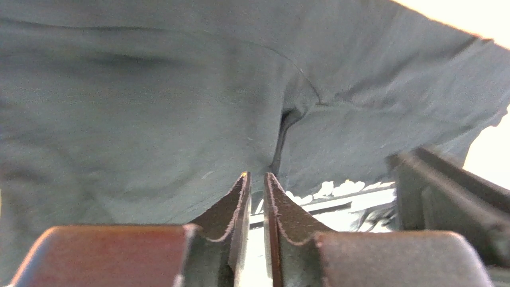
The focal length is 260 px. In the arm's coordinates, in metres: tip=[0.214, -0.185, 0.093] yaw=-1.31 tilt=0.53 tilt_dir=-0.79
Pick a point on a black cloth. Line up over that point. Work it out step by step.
Black cloth: pixel (154, 87)
Going straight down, the gripper lands at: (212, 116)
Error right in the picture ≈ -0.038 m
Error up in the picture ≈ 0.032 m
Picture right, in the arm's axes = (cos(yaw), sin(yaw)) = (cos(-1.31), sin(-1.31)) = (0.258, -0.966)
Picture up, in the arm's axes = (-sin(yaw), cos(yaw)) = (0.966, 0.258)
Move = error right × picture right + error up × picture up = -0.038 × (0.258, -0.966) + 0.032 × (0.966, 0.258) = (0.021, 0.045) m
Goal = tip + move = (0.214, -0.185) + (0.021, 0.045) = (0.235, -0.140) m
Length of the move = √(0.021² + 0.045²) = 0.050 m
Lined up before moving (within 0.02 m)? 0.050 ≥ 0.02, so no
